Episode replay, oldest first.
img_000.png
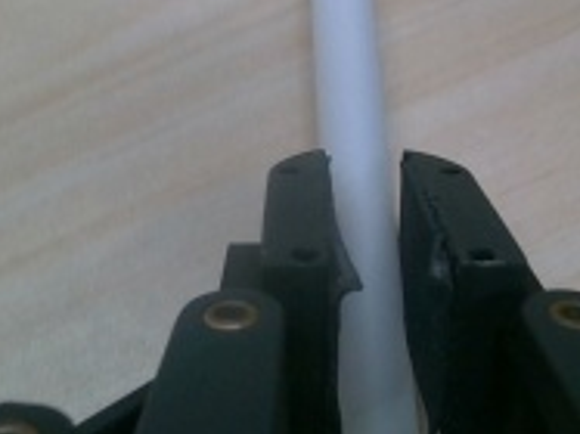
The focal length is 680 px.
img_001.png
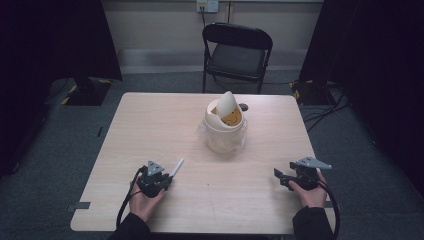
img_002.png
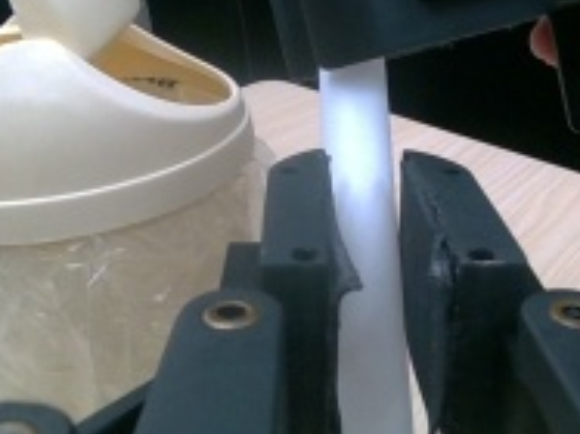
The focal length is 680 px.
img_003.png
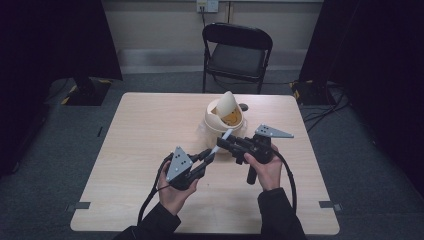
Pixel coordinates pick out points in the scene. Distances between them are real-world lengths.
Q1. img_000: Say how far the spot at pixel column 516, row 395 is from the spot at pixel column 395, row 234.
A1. roughly 32 mm

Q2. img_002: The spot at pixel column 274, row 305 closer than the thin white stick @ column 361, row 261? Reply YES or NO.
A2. YES

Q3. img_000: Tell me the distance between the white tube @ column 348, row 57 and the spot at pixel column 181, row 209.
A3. roughly 41 mm

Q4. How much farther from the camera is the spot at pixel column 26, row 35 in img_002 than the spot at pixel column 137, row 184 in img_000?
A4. 90 mm

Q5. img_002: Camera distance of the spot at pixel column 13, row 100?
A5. roughly 201 mm

